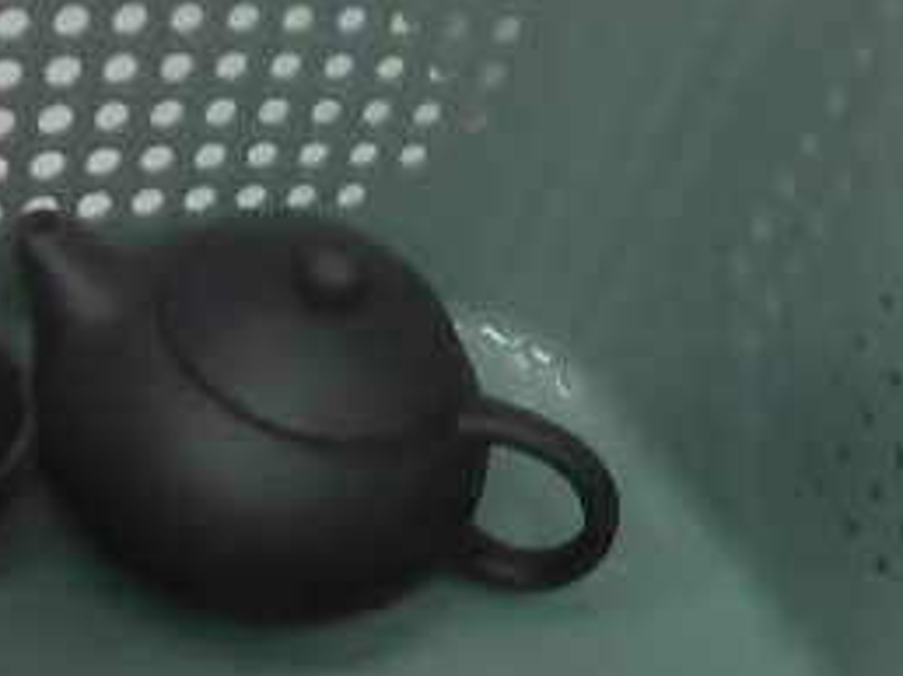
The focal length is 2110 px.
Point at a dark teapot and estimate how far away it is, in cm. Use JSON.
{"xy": [271, 432], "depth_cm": 36.9}
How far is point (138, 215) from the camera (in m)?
0.398
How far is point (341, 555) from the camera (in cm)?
38.3
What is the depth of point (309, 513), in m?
0.376
